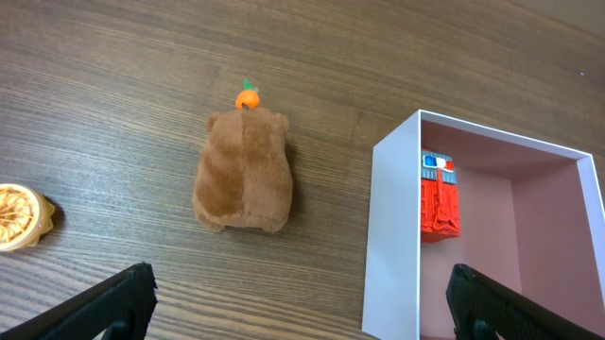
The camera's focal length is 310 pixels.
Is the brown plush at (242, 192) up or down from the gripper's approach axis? down
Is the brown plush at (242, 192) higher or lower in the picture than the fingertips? higher
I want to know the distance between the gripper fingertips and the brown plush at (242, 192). around 0.133m
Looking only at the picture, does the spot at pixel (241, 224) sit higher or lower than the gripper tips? higher
